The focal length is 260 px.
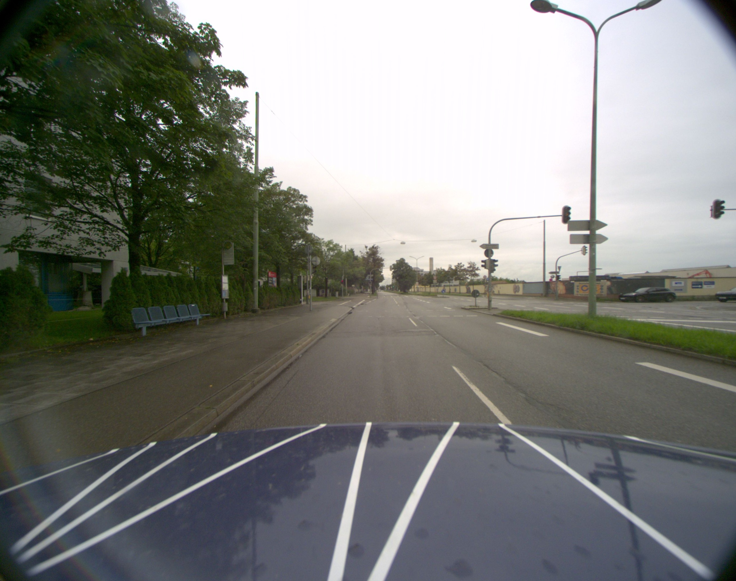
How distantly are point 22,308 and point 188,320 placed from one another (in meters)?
4.13

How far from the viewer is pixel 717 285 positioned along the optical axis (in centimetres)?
3009

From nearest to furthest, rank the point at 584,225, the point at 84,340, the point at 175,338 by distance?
the point at 84,340 < the point at 175,338 < the point at 584,225

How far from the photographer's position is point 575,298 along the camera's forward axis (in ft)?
108

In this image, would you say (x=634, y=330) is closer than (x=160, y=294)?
Yes

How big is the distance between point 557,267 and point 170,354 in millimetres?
38843

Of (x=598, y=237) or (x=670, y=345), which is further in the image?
(x=598, y=237)

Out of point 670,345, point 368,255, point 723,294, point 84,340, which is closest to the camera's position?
point 670,345

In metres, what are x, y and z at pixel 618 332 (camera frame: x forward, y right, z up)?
(6.92, 6.68, -1.04)

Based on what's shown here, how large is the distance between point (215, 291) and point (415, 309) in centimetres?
1319

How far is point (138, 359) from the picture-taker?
570 centimetres

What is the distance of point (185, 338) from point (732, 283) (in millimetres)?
52624

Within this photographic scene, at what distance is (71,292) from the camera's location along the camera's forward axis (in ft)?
47.6

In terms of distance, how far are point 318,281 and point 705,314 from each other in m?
51.5

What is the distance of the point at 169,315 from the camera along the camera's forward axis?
8461 millimetres

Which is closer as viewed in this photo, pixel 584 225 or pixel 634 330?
pixel 634 330

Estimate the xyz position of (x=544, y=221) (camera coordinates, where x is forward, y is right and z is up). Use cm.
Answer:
(3803, 2569, 1061)

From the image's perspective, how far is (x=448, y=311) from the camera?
57.7ft

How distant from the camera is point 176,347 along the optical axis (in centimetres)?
689

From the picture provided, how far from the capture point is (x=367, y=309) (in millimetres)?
21881

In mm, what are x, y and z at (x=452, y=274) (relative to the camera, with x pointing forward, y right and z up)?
(60262, 19436, 4445)

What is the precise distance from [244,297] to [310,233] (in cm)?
1065

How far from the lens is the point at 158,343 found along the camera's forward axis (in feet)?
23.6
